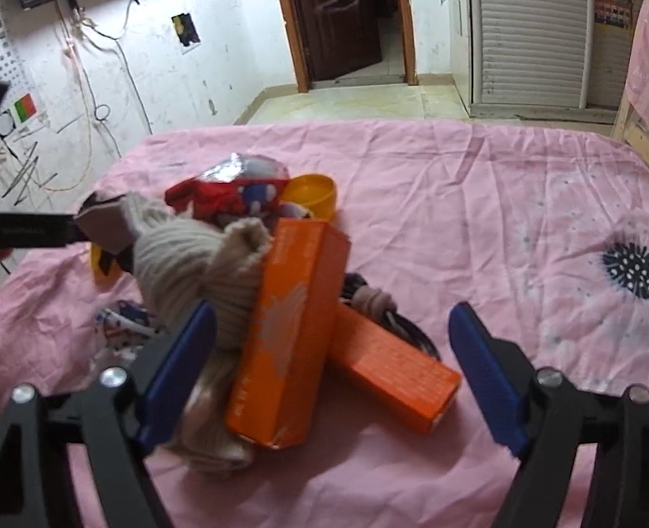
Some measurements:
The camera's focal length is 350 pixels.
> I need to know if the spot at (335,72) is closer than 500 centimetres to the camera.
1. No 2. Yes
2.
